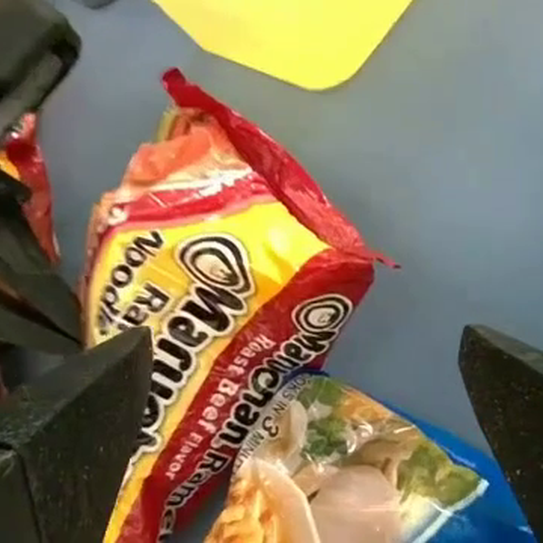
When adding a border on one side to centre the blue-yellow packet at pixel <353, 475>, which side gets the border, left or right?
right
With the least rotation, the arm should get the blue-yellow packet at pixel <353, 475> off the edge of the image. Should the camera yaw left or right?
left
